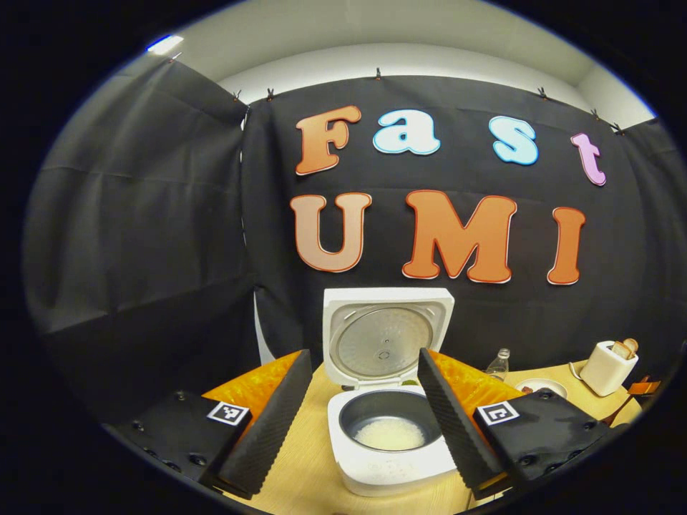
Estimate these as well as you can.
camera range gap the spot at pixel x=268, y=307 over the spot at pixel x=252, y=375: 849 millimetres
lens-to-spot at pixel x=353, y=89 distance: 727 millimetres
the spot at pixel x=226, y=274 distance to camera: 797 millimetres
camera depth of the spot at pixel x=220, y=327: 725 millimetres
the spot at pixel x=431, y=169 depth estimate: 658 millimetres
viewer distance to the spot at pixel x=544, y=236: 527 millimetres
